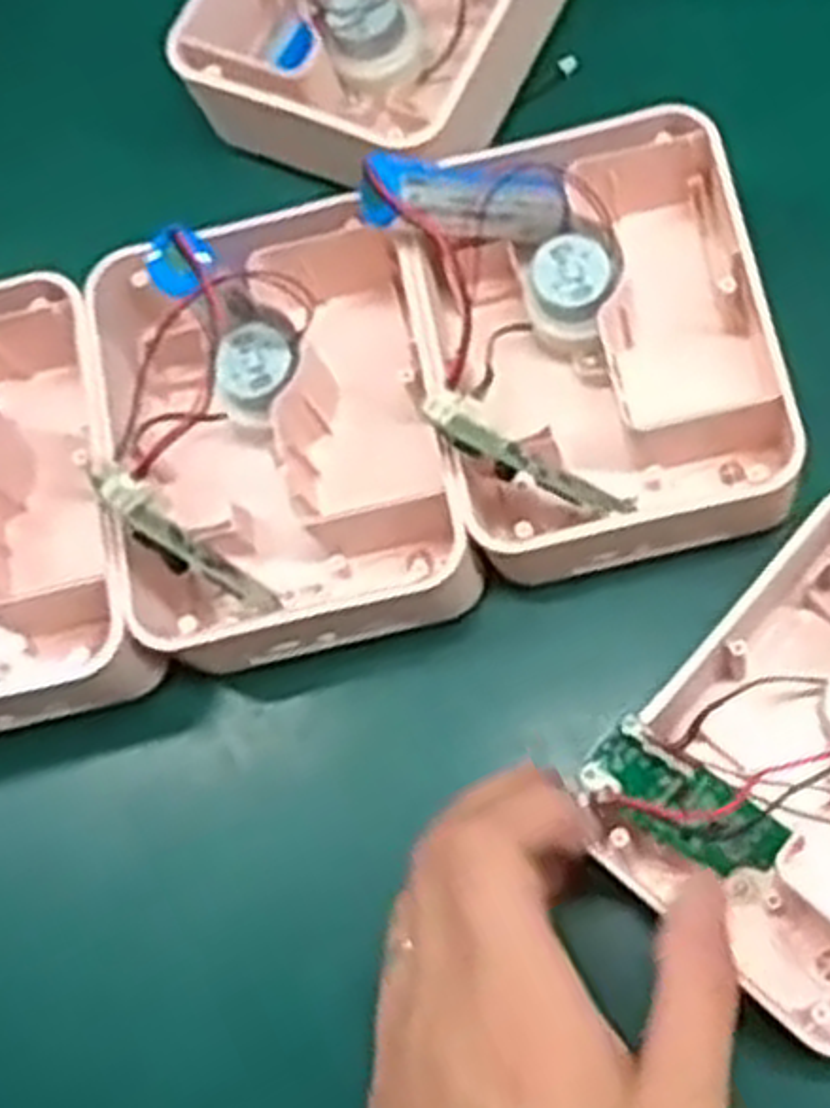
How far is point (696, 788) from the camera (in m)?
0.365
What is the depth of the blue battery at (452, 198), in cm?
41.1
